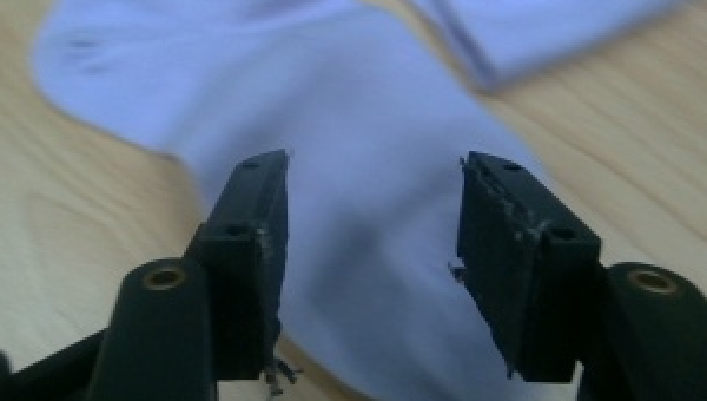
Tell me the distance from the viewpoint to point (119,137). (in centimeters) Leave out the unit.

14.5

Estimate the distance between the camera and the pale lilac sock seen at (298,137). (in centimeters) Leave out the unit.

14.4

i need the depth for point (3,97)
(in centimeters) Leave out the unit.

14.6

What's the camera's distance to point (540,79) in centimeters? Leave out the unit.

16.4

distance camera point (225,34)
(in centimeters) Leave out the unit.

15.3

I want to know how far point (458,137) is from the camera. (in centimeters) Leave out the unit.

14.7

